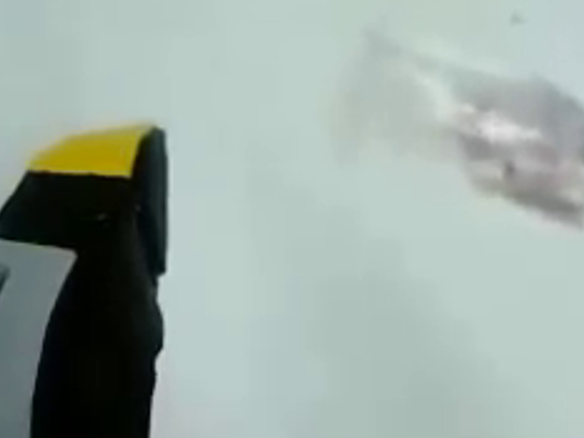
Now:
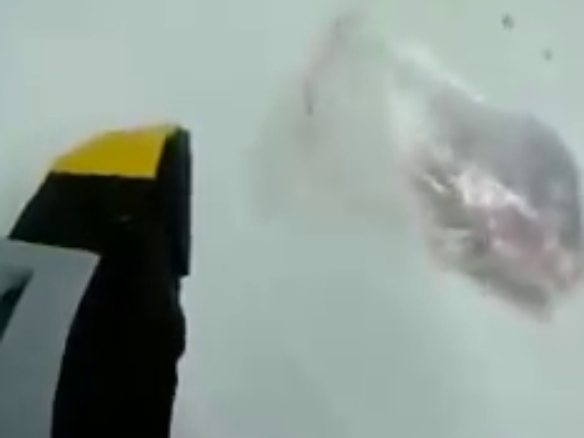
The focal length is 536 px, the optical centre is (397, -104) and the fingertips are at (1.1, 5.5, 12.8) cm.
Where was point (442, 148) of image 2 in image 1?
[466, 106]
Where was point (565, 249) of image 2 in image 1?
[581, 164]
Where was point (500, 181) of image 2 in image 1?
[519, 123]
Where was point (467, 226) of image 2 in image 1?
[494, 158]
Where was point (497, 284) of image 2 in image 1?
[531, 202]
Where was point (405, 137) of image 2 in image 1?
[435, 103]
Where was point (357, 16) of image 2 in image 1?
[380, 30]
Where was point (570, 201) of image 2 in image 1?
[583, 130]
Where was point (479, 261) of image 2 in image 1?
[511, 186]
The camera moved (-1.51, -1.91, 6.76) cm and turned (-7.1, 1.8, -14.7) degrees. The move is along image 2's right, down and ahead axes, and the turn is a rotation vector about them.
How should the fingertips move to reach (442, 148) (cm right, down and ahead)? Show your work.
Same point in image 1: (466, 106)
Lens distortion: significant, but it mostly cancels in the depth
Corrected for the turn = (466, 106) rotated by (7.1, -1.8, 14.7) degrees = (402, 41)
Shift in y = 41 − 148 = -107 px
Pixels from centre = 41 − (-104) = 145 px
Depth = (focal length × move down − pixels from centre × move ahead) ÷ shift = (536 × (-1.91) − 145 × 6.76) ÷ (-107) = (-1023.76 − 980.2) ÷ (-107) = -2003.96 ÷ (-107) = 18.7 cm
Right of the camera ≈ 1.7 cm
Down from the camera ≈ 9.6 cm
Offset = (right, down, depth) − fingertips = (1.7, 9.6, 18.7) − (1.1, 5.5, 12.8) = (0.6, 4.1, 5.9) cm
Between the fingers? no
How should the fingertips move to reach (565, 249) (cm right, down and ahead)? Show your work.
Same point in image 1: (581, 164)
Lens distortion: too large to triangulate
Depth by eye ≈ 16.2 cm
Right of the camera ≈ 6.3 cm
Down from the camera ≈ 13.3 cm
Offset = (right, down, depth) − fingertips = (6.3, 13.3, 16.2) − (1.1, 5.5, 12.8) = (5.2, 7.8, 3.4) cm
Between the fingers? no
